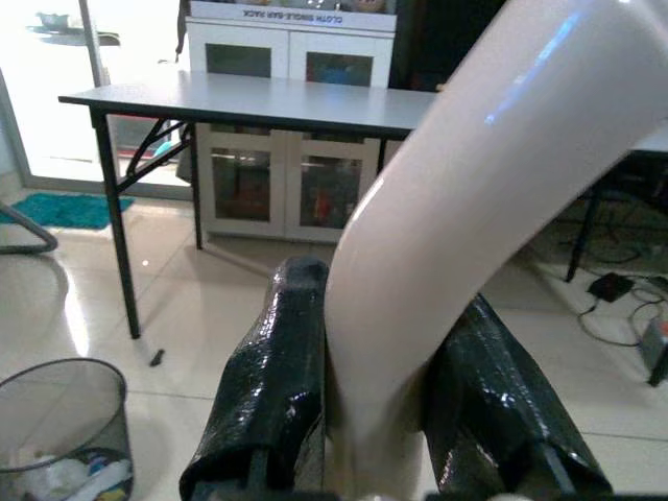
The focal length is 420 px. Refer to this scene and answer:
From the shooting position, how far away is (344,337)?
0.064 metres

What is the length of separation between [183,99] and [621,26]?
38.37 inches

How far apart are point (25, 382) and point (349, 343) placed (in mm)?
928

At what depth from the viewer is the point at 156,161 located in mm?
1110

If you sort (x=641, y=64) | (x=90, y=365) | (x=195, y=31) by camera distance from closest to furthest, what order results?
(x=641, y=64) → (x=90, y=365) → (x=195, y=31)

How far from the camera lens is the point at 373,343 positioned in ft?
0.204

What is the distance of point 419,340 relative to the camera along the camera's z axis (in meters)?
0.062

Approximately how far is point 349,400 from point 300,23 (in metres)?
1.354

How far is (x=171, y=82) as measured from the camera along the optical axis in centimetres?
107.0

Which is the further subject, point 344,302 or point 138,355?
point 138,355

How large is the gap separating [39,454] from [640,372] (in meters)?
1.400

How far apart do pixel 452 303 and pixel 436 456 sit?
25mm

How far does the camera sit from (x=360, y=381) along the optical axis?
0.065 meters

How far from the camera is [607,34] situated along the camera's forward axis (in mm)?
60

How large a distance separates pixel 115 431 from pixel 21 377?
0.209 metres

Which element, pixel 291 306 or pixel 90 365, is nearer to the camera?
pixel 291 306

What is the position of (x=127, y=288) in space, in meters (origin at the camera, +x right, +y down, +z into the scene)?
(-0.499, 0.108, 1.035)

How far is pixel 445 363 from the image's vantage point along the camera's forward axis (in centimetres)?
6.2

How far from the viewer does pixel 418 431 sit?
0.244 ft

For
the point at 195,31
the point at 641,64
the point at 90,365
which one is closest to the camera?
the point at 641,64

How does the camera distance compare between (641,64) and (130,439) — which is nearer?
(641,64)

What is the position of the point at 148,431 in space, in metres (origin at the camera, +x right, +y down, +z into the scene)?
(-0.384, 0.394, 0.885)

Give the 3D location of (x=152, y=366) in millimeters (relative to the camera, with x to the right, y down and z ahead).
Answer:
(-432, 297, 1021)
